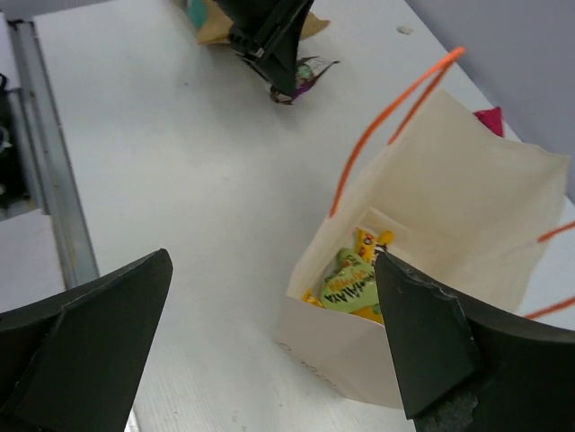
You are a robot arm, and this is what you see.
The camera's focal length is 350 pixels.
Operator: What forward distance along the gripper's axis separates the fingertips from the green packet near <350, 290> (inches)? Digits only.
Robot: 5.1
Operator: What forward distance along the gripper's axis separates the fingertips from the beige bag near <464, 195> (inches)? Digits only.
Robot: 5.9
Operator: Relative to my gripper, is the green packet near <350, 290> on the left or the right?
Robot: right
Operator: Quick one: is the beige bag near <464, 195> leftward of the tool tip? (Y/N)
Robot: N.
